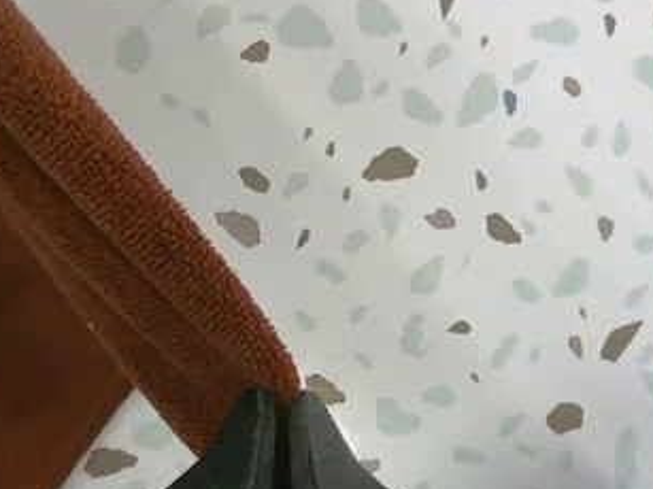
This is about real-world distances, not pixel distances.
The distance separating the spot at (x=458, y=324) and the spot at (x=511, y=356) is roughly 30mm.
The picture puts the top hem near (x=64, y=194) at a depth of 133mm.
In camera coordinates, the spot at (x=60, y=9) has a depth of 330mm.
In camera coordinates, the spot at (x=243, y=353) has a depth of 139mm.
